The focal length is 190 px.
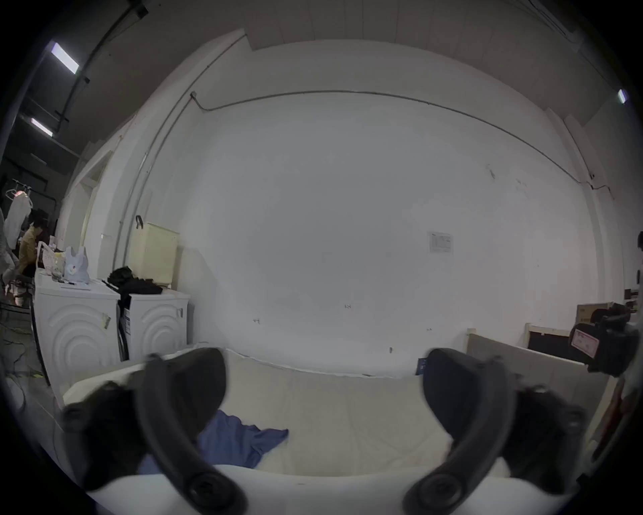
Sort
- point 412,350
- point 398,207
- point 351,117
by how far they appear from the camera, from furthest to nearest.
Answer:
point 351,117
point 398,207
point 412,350

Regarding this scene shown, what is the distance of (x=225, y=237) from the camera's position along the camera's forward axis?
1458 millimetres

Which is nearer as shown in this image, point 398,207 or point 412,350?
point 412,350

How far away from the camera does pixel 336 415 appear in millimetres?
643

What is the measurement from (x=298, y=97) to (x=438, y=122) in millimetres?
1569

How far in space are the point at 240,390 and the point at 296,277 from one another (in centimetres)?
82.2

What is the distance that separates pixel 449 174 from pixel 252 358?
2.151 meters

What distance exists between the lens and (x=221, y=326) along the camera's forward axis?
1.341 metres

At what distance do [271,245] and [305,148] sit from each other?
91.8 cm

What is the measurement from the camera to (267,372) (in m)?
0.997

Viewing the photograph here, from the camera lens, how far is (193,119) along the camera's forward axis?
5.657 ft

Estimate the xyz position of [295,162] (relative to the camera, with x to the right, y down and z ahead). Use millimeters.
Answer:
(-223, -821, 1496)

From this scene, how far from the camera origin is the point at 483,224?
1225 millimetres

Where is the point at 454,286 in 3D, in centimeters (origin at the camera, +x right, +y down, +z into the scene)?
(99.0, 20.9, 119.0)

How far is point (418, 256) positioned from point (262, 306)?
47.04 inches

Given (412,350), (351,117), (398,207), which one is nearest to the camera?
(412,350)

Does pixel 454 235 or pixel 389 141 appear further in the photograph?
pixel 389 141

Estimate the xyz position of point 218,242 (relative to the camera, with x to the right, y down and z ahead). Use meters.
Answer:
(-0.875, -0.134, 1.460)

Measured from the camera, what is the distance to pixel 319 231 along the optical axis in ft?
4.496

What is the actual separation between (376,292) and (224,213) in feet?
4.587

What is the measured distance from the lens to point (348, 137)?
4.865 ft

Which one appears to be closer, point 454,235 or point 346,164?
point 454,235

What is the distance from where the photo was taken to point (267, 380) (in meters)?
0.896
